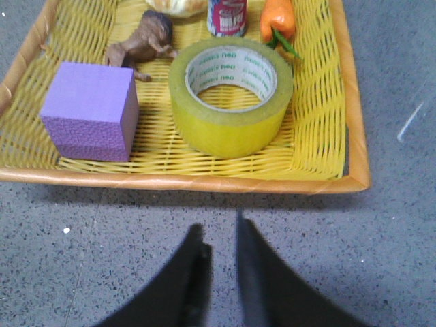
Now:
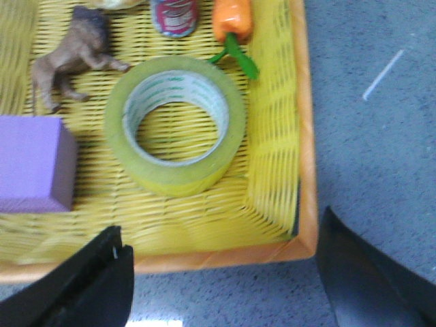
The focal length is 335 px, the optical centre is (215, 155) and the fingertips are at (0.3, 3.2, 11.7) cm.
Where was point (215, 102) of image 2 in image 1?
[263, 75]
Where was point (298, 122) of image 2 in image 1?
[342, 84]
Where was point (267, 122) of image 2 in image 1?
[312, 96]
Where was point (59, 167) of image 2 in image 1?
[128, 108]
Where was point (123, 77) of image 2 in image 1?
[186, 49]
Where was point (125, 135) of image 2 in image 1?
[186, 87]
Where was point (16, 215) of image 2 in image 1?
[79, 161]
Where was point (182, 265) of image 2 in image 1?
[236, 184]
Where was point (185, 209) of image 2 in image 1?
[234, 168]
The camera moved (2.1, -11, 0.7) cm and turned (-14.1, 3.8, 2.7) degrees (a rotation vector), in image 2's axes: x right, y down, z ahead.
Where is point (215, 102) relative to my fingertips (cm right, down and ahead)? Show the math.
In image 1: (263, 75)
Lens distortion: small
Without the rotation = (263, 75) rotated by (14.1, -3.8, -2.7) degrees = (238, -21)
Shift in y = -21 - 102 = -123 px
Pixels from centre = -21 - 155 = -176 px
Depth = (focal length · move down - pixels from centre · move ahead) / shift = (335 · (-11) - (-176) · 0.7) / (-123) = (-3685 - (-123.2)) / (-123) = -3561.8 / (-123) = 29.0 cm
Right of the camera = (x - centre x) · depth / focal length = (215 - 215) · 29.0 / 335 = 0.0 cm
Down from the camera = (y - centre y) · depth / focal length = (102 - 155) · 29.0 / 335 = -4.6 cm
From the fingertips = (right, down, depth) - fingertips = (0.0, -4.6, 29.0) - (0.3, 3.2, 11.7) = (-0.3, -7.8, 17.3) cm
If I closed now, would that point be between the fingertips? no
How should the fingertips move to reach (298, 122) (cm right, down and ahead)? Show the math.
In image 1: (342, 84)
Lens distortion: small
Without the rotation = (342, 84) rotated by (14.1, -3.8, -2.7) degrees = (322, -12)
Shift in y = -12 - 122 = -134 px
Pixels from centre = -12 - 155 = -167 px
Depth = (focal length · move down - pixels from centre · move ahead) / shift = (335 · (-11) - (-167) · 0.7) / (-134) = (-3685 - (-116.9)) / (-134) = -3568.1 / (-134) = 26.6 cm
Right of the camera = (x - centre x) · depth / focal length = (298 - 215) · 26.6 / 335 = 6.6 cm
Down from the camera = (y - centre y) · depth / focal length = (122 - 155) · 26.6 / 335 = -2.6 cm
From the fingertips = (right, down, depth) - fingertips = (6.6, -2.6, 26.6) - (0.3, 3.2, 11.7) = (6.3, -5.8, 14.9) cm
If I closed now, would that point be between the fingertips? no
